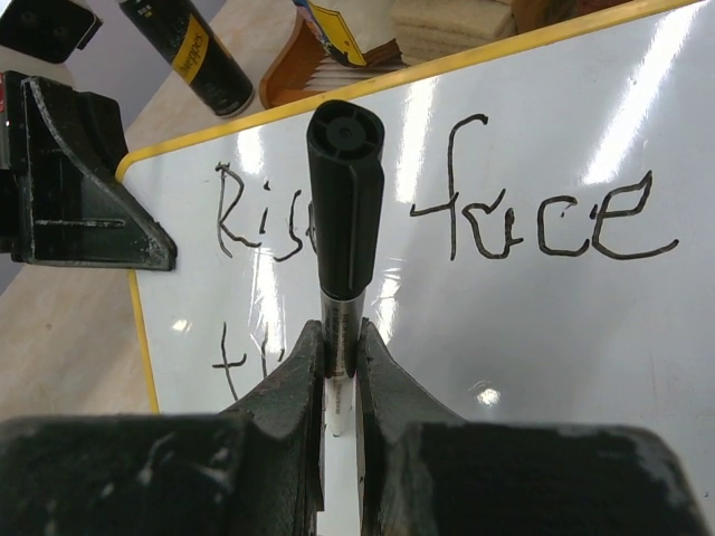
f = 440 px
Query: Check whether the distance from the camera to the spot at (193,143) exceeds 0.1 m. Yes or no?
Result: yes
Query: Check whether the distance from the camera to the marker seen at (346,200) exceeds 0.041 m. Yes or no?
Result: yes
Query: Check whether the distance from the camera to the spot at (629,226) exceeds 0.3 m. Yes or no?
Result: no
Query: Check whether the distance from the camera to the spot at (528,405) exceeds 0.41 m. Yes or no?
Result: no
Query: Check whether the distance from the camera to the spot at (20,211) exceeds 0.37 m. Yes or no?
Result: no
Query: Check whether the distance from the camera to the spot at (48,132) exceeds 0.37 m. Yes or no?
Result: no
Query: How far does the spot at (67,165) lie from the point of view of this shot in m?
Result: About 0.235 m from the camera.
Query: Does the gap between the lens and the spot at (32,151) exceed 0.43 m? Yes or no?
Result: no
